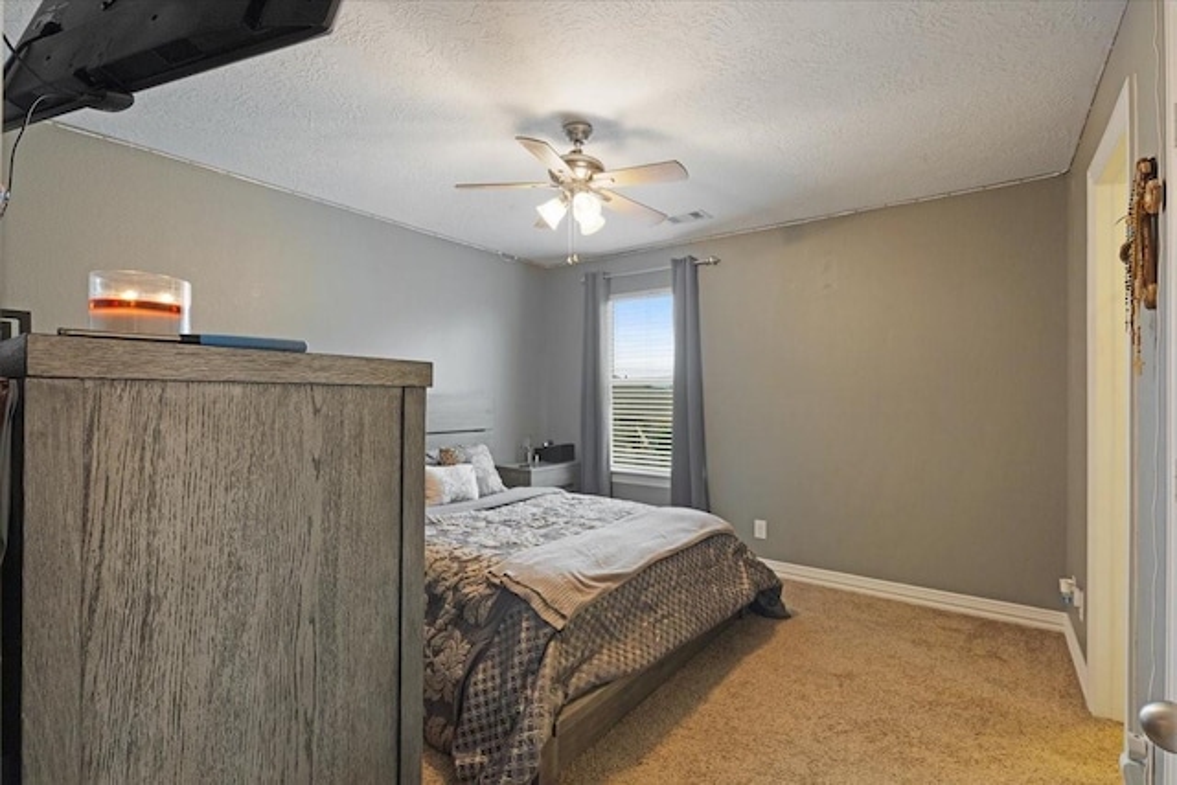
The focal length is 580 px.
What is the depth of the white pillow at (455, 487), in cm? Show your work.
Edges: (425, 484), (478, 484)
True span ~ 33.9 cm
Apparent span = 478 - 425 = 53 px
Distance = focal length * true span / apparent span = 580 * 33.9 / 53 = 371.0 cm
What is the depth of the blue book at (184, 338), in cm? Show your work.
Edges: (58, 329), (308, 348)
True span ~ 27.4 cm
Apparent span = sqrt((308 - 58)**2 + (348 - 329)**2) = 251 px
Distance = focal length * true span / apparent span = 580 * 27.4 / 251 = 63.3 cm
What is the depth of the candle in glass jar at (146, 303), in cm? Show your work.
Edges: (88, 300), (191, 304)
True span ~ 13.5 cm
Apparent span = sqrt((191 - 88)**2 + (304 - 300)**2) = 103 px
Distance = focal length * true span / apparent span = 580 * 13.5 / 103 = 76.0 cm
